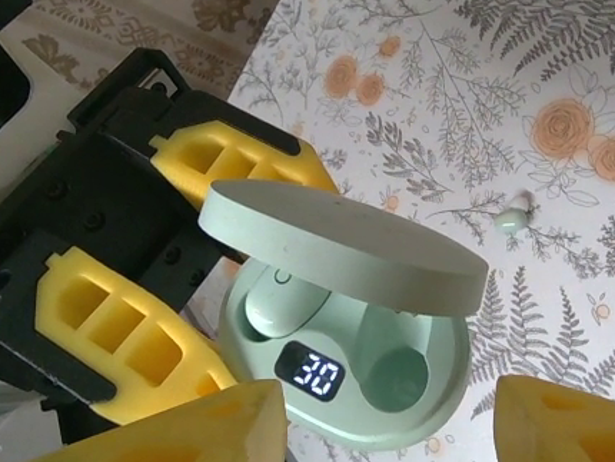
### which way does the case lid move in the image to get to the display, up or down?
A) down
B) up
A)

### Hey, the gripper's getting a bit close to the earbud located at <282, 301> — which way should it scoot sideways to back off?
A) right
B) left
A)

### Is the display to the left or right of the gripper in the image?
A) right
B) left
B)

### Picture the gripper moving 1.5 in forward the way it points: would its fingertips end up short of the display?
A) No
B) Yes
A)

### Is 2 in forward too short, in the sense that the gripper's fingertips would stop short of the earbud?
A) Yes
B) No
B)

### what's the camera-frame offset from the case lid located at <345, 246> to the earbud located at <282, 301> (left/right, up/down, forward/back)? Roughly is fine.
left 1 in / down 1 in / forward 1 in

